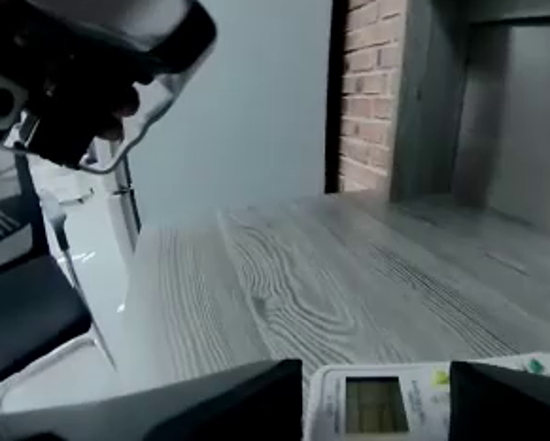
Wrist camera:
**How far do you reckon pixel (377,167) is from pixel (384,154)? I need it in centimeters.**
About 4.8 cm.

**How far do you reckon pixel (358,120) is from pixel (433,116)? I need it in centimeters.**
About 37.9 cm.

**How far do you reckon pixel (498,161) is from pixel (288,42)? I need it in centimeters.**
About 55.7 cm.

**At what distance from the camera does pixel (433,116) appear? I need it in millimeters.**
It's roughly 357 mm from the lens.

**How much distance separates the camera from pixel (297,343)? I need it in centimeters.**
Roughly 16.9 cm.

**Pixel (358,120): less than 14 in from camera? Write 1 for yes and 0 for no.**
0

